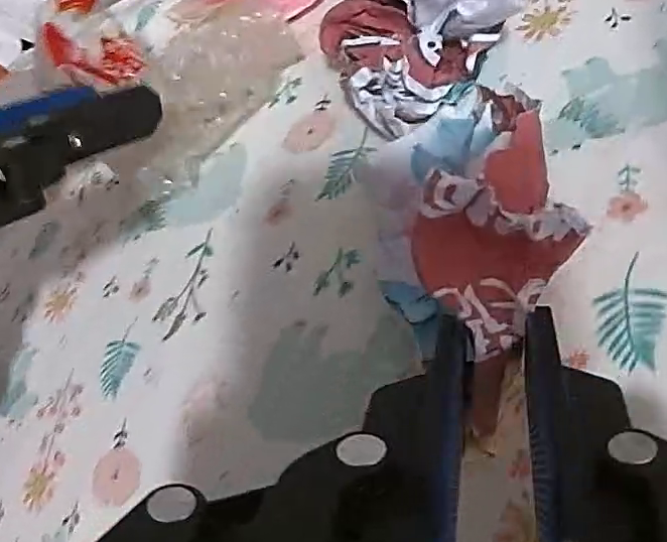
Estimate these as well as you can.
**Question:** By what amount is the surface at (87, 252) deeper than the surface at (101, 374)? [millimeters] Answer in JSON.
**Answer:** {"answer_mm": 47}

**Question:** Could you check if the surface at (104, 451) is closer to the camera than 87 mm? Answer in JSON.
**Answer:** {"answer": false}

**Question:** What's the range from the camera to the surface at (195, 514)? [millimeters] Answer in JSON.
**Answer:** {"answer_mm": 75}

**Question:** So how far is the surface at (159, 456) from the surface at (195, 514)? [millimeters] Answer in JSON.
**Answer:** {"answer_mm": 123}

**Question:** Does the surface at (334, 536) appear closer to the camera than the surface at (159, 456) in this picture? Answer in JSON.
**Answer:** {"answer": true}

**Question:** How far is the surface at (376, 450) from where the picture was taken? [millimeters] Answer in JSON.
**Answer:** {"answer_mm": 84}

